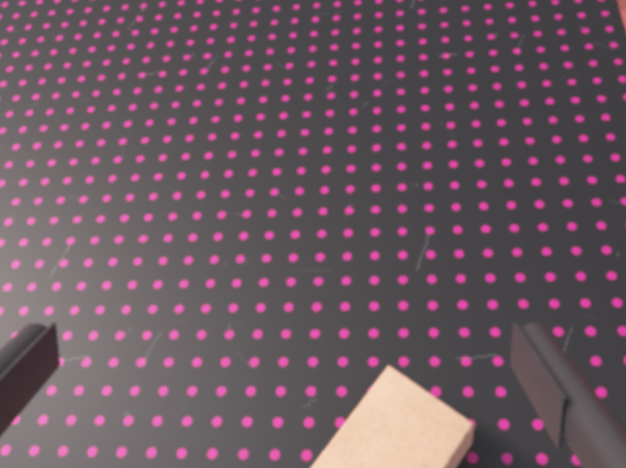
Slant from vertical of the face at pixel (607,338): 90°
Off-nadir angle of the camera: 33°
